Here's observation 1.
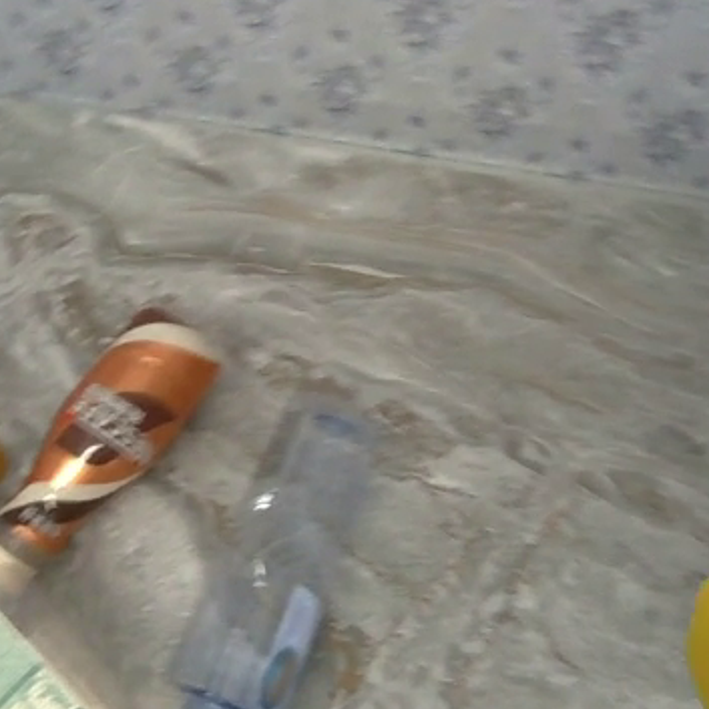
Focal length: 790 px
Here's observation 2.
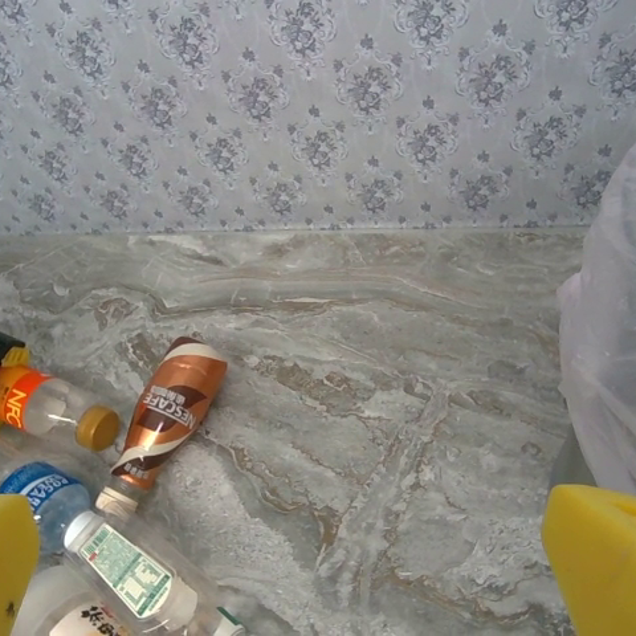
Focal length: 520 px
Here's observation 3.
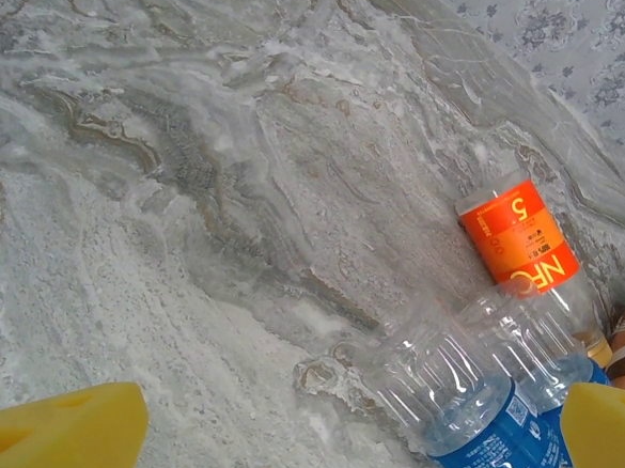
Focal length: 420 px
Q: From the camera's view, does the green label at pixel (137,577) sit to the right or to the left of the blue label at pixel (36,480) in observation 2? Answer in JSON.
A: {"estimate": "right"}
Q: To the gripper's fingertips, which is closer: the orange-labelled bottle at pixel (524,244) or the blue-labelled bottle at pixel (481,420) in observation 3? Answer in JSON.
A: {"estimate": "blue-labelled bottle"}
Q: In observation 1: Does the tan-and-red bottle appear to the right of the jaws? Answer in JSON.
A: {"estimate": false}
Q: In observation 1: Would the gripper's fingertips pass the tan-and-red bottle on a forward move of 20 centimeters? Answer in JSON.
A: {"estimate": false}
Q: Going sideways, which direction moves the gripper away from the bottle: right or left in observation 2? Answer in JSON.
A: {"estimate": "right"}
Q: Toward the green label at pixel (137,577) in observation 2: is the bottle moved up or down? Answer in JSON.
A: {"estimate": "down"}
